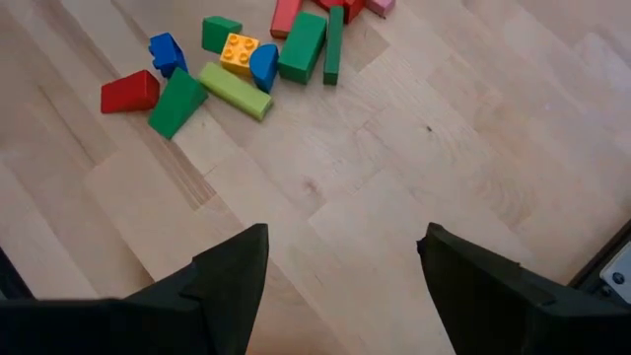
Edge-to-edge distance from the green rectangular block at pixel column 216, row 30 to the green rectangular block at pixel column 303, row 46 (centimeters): 5.8
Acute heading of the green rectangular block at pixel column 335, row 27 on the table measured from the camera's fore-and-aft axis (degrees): 9
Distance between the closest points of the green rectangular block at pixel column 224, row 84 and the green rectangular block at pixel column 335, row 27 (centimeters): 5.6
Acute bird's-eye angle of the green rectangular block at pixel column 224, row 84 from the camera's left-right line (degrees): 32
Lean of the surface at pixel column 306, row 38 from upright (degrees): 89
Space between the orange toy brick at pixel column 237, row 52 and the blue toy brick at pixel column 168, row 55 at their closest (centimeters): 4.0
